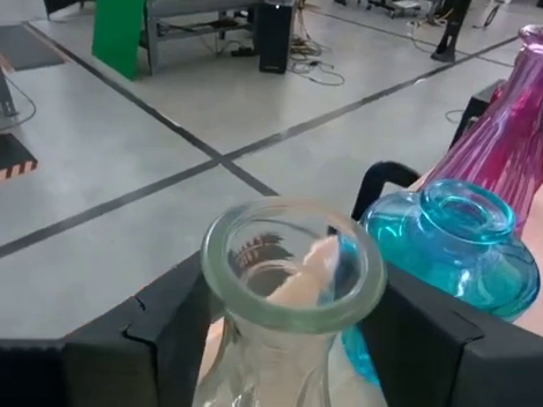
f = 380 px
### If you read the image row by row starting at the top edge, which of the pink vase at pixel [503, 156] or the small blue vase at pixel [439, 228] comes up first?
the pink vase

### For a narrow frame that holds only half the photo, left or right, which half should go in so the pink vase at pixel [503, 156] is included?
right

